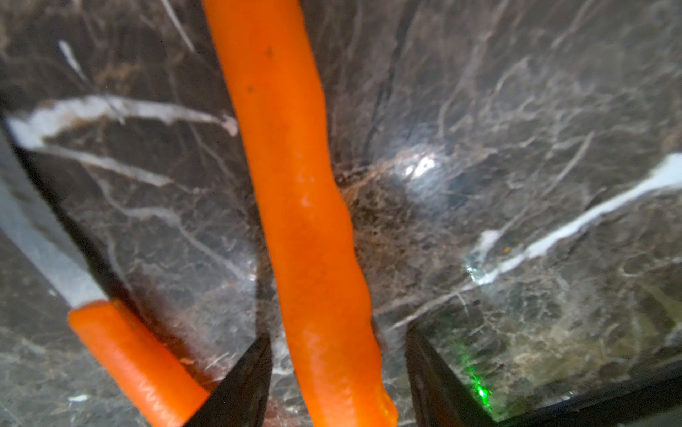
Where is the orange sickle handle seen at (152,378) left-right relative to the gripper fingers, and how far, in meters? Answer in JSON. Use signs: + is right.
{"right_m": -0.066}
At what distance from the camera does the orange sickle handle seen at (152,378) appear, in meters? Answer in JSON.
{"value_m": 0.084}
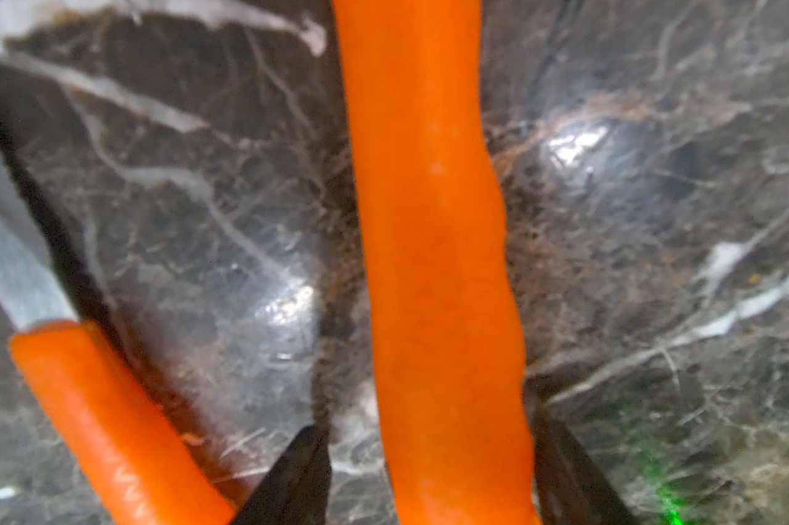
Where is the orange sickle handle seen at (169,511) left-right relative to the gripper fingers, and how far, in meters? Answer in JSON. Positive means right.
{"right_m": -0.058}
At what distance from the camera does the orange sickle handle seen at (169,511) appear, in meters? Answer in JSON.
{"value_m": 0.091}
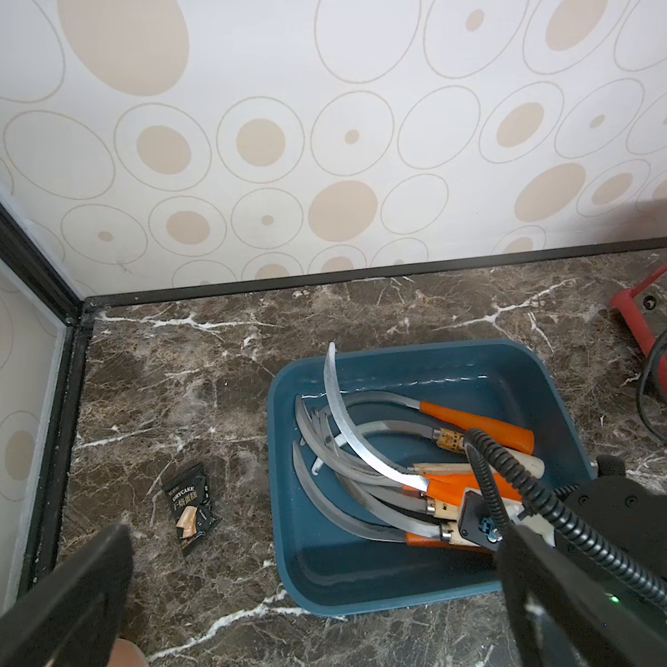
Where is the small dark packet seen at (189,489) left-right relative to the gripper fingers, and how far, in meters? Answer in JSON. Positive means right.
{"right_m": -0.146}
At what distance from the camera does the small dark packet seen at (189,489) appear, in meters? Answer in JSON.
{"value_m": 0.431}
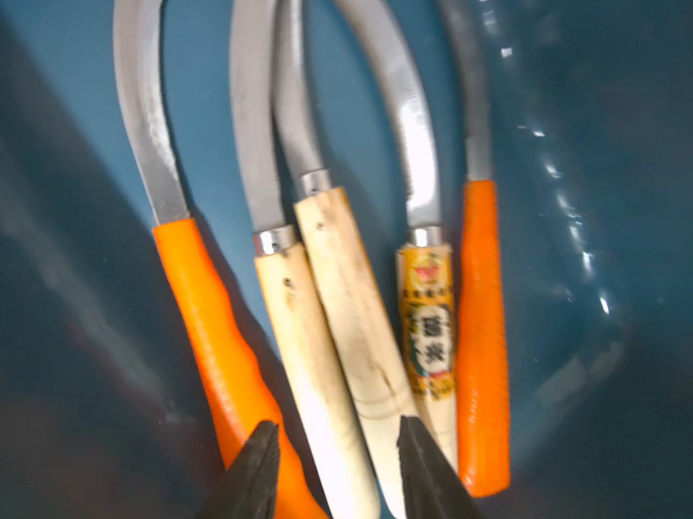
At what distance from the camera does the pale wooden handle seen at (341,267) appear, in meters? Answer in JSON.
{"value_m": 0.120}
